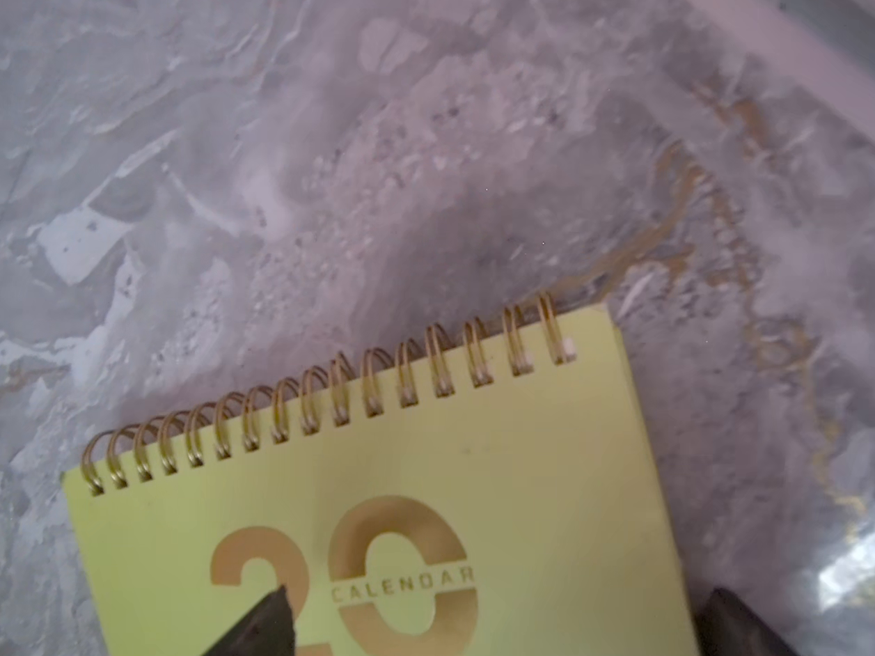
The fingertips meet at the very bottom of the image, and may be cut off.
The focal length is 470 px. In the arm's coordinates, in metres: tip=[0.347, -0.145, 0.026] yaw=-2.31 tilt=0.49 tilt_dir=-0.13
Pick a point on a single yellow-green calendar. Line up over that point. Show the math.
Single yellow-green calendar: pixel (400, 556)
Spot straight below the gripper: (494, 616)
Offset right in the picture ≈ -0.021 m
Offset up in the picture ≈ 0.009 m
Picture right, in the arm's axes = (cos(yaw), sin(yaw)) = (cos(-2.31), sin(-2.31)) = (-0.674, -0.739)
Picture up, in the arm's axes = (-sin(yaw), cos(yaw)) = (0.739, -0.674)
Move = offset right × picture right + offset up × picture up = -0.021 × (-0.674, -0.739) + 0.009 × (0.739, -0.674) = (0.021, 0.009) m
Goal = tip + move = (0.347, -0.145) + (0.021, 0.009) = (0.368, -0.136) m
Distance to move = √(0.021² + 0.009²) = 0.023 m
Lined up to begin with (within 0.02 m)? 0.023 ≥ 0.02, so no
